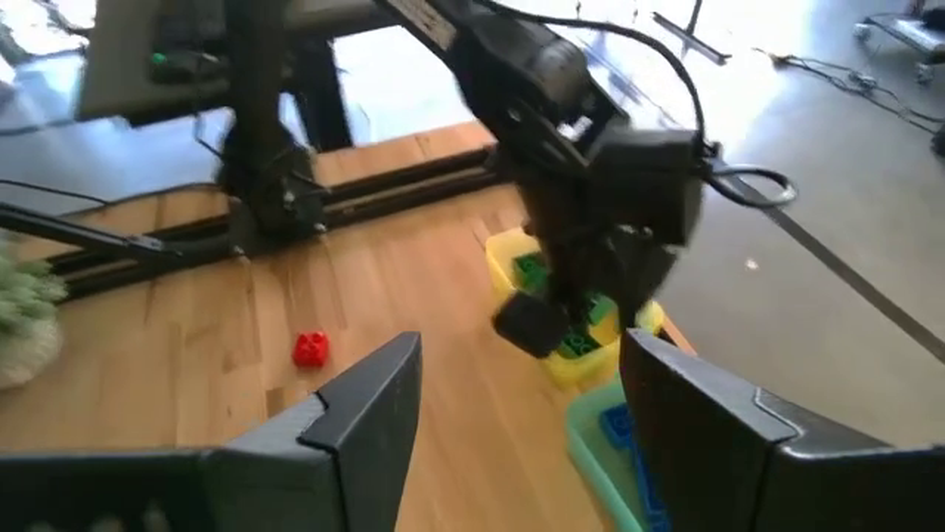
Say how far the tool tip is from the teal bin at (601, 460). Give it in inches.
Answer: 16 in.
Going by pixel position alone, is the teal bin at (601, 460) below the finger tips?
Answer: Yes.
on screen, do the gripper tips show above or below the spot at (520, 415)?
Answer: Above.
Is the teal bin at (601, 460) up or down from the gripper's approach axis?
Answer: Down.
